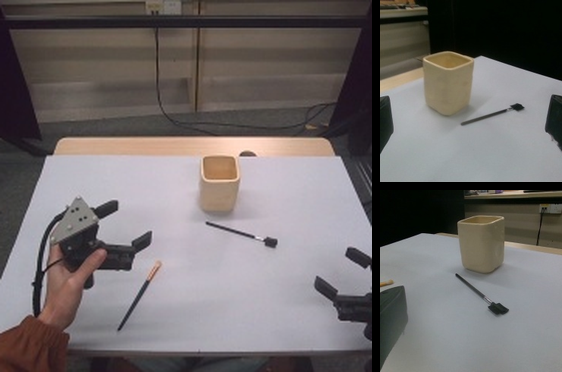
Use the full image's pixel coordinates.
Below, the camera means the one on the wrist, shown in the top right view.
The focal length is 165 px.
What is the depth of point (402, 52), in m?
1.638
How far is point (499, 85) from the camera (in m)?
0.478
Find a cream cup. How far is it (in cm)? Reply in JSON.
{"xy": [448, 82], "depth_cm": 30.0}
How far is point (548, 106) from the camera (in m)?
0.396
